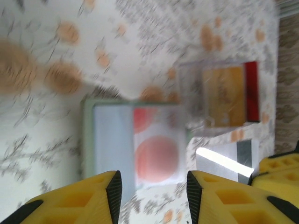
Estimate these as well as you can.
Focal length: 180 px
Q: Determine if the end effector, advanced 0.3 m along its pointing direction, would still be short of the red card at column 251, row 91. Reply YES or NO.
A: NO
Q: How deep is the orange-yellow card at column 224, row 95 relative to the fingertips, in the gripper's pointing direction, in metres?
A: 0.18 m
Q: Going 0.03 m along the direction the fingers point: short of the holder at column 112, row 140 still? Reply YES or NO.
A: YES
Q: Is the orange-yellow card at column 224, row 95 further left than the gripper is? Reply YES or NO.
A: NO
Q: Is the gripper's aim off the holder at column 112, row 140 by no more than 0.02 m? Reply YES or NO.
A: NO
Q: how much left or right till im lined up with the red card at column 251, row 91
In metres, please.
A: 0.14 m to the right
